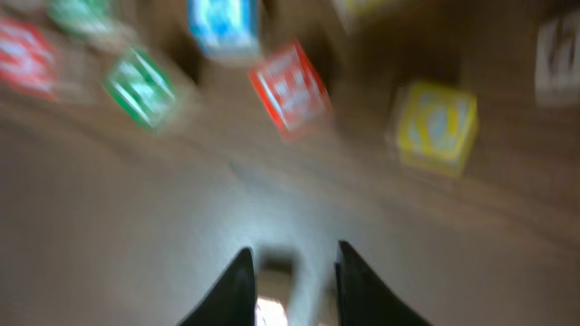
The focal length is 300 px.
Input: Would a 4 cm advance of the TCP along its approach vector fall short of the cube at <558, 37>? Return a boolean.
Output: true
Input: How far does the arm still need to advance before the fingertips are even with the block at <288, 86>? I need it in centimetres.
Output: 7.2 cm
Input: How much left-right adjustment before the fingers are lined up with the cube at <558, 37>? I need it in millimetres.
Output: right 135 mm
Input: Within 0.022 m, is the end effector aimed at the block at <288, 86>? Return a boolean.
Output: false
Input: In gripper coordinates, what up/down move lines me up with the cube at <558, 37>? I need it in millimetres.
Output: up 67 mm
